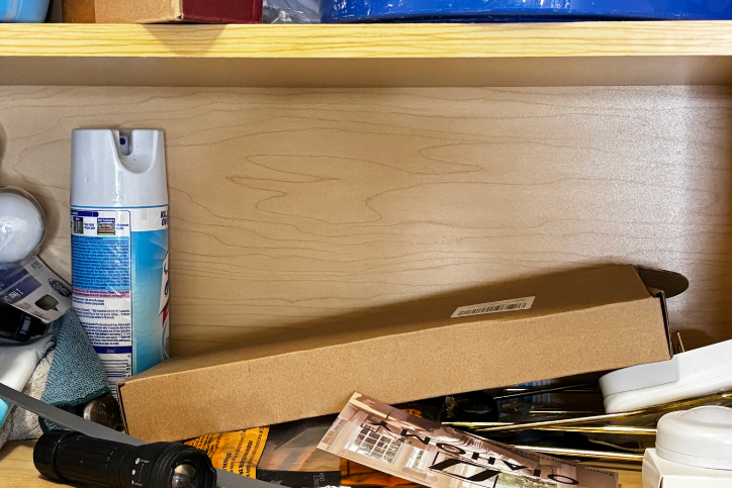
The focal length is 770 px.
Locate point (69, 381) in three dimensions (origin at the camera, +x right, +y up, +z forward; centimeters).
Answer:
(-28, -13, 70)

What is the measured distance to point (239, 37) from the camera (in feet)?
1.86

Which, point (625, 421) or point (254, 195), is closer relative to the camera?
point (625, 421)

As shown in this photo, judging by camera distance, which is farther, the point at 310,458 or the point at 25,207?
the point at 25,207

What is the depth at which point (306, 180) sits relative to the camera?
2.87ft

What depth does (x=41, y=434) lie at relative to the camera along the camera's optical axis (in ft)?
2.32

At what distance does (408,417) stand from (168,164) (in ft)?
1.38

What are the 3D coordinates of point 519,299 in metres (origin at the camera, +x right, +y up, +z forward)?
(0.14, -0.05, 0.73)

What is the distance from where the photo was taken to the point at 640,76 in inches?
29.6

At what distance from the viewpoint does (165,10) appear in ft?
1.77

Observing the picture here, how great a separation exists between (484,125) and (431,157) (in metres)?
0.07

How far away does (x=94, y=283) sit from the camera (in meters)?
0.77

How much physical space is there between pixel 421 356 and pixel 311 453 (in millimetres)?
123

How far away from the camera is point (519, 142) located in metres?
0.85

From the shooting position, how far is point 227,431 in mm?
685

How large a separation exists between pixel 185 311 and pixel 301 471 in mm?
351

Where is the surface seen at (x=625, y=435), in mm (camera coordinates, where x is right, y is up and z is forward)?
(237, -176, 704)

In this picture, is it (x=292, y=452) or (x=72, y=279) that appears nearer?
(x=292, y=452)

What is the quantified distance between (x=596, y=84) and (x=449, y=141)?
0.17 m

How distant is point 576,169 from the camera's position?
0.85 metres

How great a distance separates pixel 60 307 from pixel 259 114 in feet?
1.02
